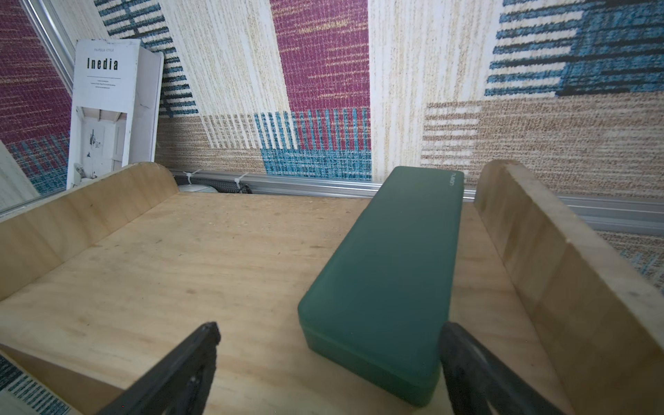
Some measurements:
### What is the lateral distance, with direction, from the gripper tips to the teal case at pixel <374, 304>? Give it in meters.
Approximately 0.024 m right.

